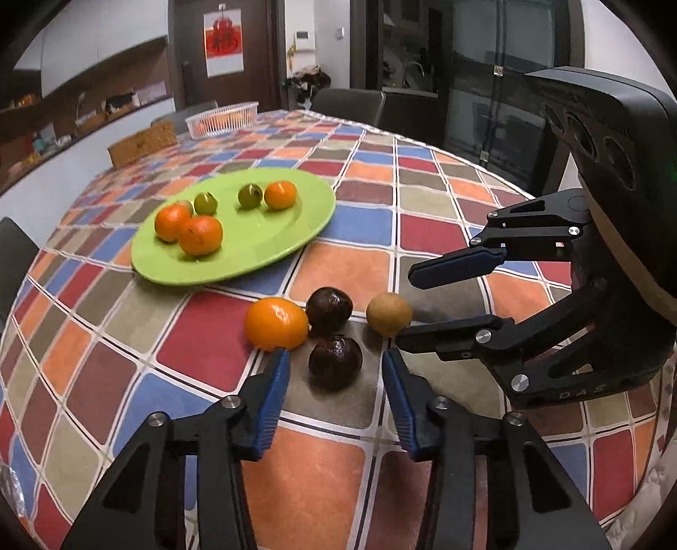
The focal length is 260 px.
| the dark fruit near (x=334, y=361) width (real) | 28 mm |
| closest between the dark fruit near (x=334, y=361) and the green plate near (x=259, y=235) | the dark fruit |
